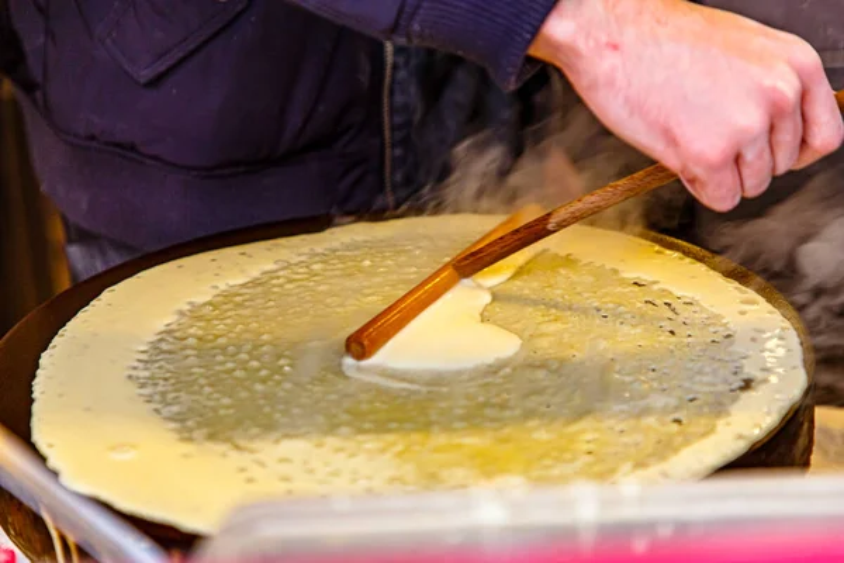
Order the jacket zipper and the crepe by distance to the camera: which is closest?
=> The crepe.
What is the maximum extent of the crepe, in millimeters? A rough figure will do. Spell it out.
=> Three hundred fifty-eight millimetres.
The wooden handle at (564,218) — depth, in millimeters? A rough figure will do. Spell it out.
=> Seven hundred seventy-nine millimetres.
